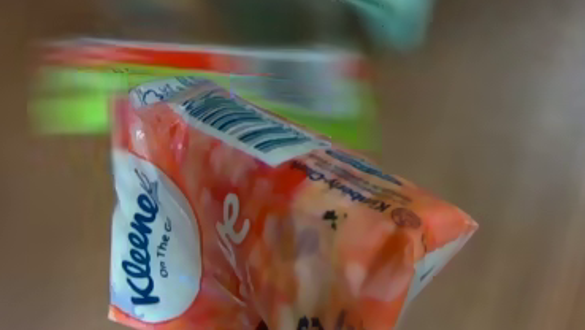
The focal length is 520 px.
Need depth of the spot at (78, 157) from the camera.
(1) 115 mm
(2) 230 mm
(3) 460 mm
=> (2) 230 mm
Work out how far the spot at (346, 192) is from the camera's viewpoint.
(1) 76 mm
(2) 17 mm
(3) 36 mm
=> (1) 76 mm
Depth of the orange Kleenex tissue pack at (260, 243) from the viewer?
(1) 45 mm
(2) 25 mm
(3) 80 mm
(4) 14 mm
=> (3) 80 mm
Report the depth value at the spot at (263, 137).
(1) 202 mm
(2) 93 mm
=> (2) 93 mm
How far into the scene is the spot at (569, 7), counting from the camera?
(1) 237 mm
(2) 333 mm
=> (1) 237 mm
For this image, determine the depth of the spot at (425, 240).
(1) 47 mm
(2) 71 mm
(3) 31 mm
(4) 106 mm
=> (2) 71 mm
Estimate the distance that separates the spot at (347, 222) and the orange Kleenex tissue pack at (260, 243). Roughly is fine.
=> 16 mm.
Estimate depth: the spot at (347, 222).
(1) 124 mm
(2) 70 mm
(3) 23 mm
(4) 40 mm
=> (2) 70 mm
